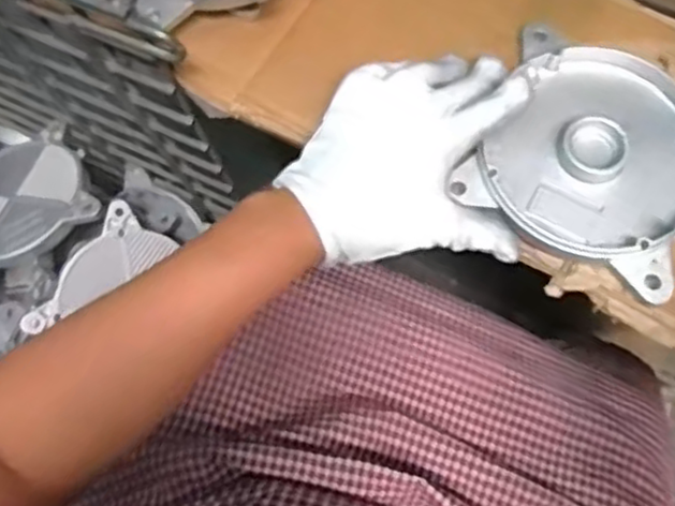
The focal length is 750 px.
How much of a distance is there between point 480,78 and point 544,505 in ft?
1.025

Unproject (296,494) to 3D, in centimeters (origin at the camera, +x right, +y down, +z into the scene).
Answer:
(-2.5, 15.4, 49.2)

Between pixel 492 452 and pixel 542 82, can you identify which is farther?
pixel 492 452

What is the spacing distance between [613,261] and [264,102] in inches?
9.53

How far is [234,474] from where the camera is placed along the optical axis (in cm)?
51.8

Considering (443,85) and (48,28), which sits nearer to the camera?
(443,85)

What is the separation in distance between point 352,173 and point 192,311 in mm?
121

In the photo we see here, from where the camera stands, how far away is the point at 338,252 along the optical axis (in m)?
0.430

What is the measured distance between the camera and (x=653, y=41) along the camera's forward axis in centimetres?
48.2

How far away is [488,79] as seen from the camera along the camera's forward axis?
1.514 ft

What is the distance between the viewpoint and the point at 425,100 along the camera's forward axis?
0.449m

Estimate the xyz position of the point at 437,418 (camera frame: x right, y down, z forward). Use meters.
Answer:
(0.077, 0.125, 0.576)

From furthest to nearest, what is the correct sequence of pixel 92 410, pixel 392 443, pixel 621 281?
pixel 392 443, pixel 621 281, pixel 92 410

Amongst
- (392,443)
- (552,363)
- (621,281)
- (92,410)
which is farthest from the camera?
(552,363)

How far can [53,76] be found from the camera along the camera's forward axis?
0.636 metres

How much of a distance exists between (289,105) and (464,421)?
10.81 inches

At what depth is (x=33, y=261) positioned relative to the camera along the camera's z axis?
2.361ft

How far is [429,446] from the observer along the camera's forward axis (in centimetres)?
55.8

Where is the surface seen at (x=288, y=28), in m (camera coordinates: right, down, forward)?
(-0.033, -0.156, 0.508)

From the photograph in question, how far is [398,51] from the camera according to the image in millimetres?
500

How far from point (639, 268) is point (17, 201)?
0.566 meters

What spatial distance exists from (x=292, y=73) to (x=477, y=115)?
0.444 feet

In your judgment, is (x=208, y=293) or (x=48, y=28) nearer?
(x=208, y=293)
